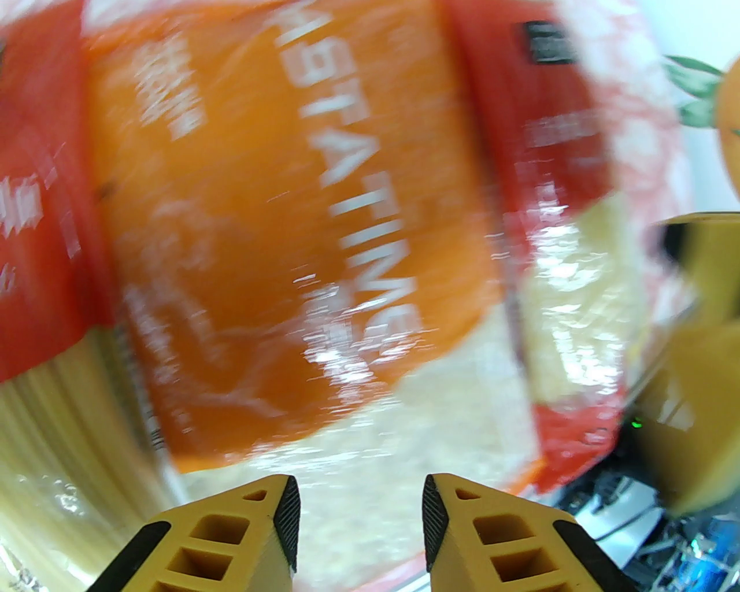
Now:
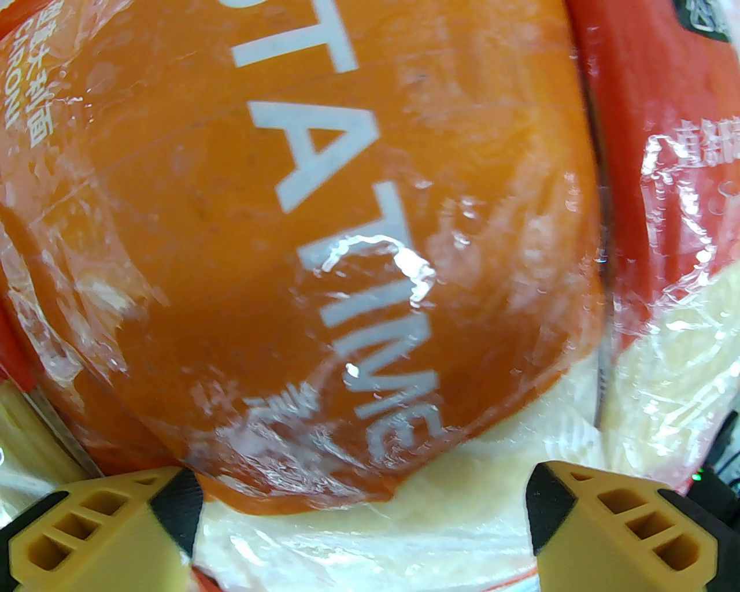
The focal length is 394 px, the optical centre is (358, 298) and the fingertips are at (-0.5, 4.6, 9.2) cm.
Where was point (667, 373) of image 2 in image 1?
[559, 290]
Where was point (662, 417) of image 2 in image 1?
[568, 329]
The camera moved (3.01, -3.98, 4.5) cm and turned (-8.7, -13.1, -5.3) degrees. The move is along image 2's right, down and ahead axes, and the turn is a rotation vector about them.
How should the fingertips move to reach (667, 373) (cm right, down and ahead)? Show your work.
In image 1: (559, 290)
Lens distortion: too large to triangulate
Depth ≈ 9.0 cm
Right of the camera ≈ 9.7 cm
Down from the camera ≈ 2.4 cm
Offset = (right, down, depth) - fingertips = (9.7, 2.4, 9.0) - (-0.5, 4.6, 9.2) = (10.2, -2.2, -0.2) cm
Would the fingertips close on that exact spot? no
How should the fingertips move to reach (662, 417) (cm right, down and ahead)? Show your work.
In image 1: (568, 329)
Lens distortion: too large to triangulate
Depth ≈ 10.0 cm
Right of the camera ≈ 10.9 cm
Down from the camera ≈ 4.2 cm
Offset = (right, down, depth) - fingertips = (10.9, 4.2, 10.0) - (-0.5, 4.6, 9.2) = (11.4, -0.4, 0.8) cm
Would the fingertips close on that exact spot? no
